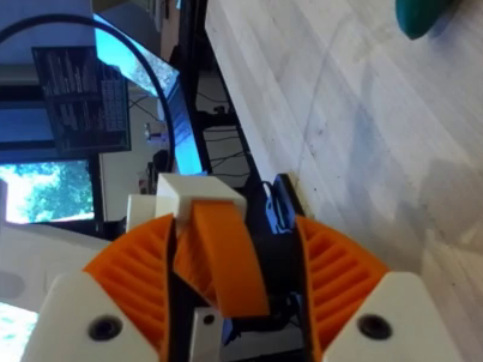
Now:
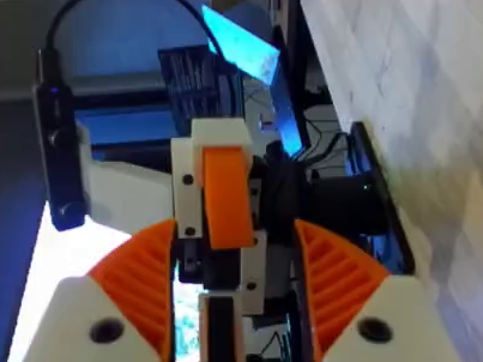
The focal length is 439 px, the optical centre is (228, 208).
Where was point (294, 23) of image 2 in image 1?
[190, 41]
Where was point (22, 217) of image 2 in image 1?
out of view
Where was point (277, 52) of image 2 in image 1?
[176, 72]
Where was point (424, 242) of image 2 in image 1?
hidden
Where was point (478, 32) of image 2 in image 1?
[442, 136]
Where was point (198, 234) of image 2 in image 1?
hidden
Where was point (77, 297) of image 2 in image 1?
on the gripper
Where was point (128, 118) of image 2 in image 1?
out of view
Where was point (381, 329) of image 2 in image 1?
on the gripper
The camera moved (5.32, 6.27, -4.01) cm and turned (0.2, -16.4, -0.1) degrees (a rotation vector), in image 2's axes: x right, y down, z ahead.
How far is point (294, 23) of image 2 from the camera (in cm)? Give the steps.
Same point in image 1: (190, 41)
Lens distortion: small
Corrected for the turn = (190, 41) rotated by (-0.2, 16.4, 0.1) degrees = (317, 40)
Disparity in x = 317 - 294 = 23 px
Pixels from centre = 317 - 228 = 89 px
Depth = (focal length × move right - pixels from centre × move ahead) / disparity = (439 × 5.32 - 89 × (-4.01)) / 23 = (2335.48 - (-356.89)) / 23 = 2692.37 / 23 = 117.1 cm
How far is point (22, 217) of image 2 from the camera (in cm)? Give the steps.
Same point in image 1: out of view, so can't triangulate
Estimated depth ≈ 269.1 cm
